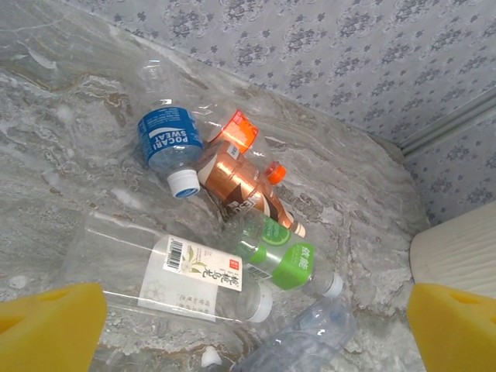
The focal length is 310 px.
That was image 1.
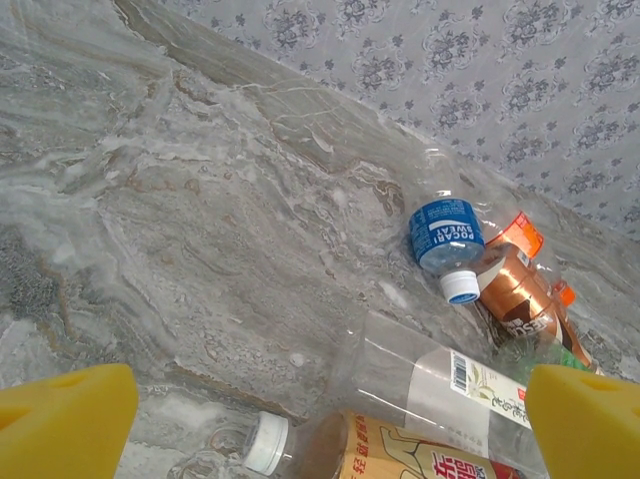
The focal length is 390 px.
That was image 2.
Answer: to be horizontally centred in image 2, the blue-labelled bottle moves left.
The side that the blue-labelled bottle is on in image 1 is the left.
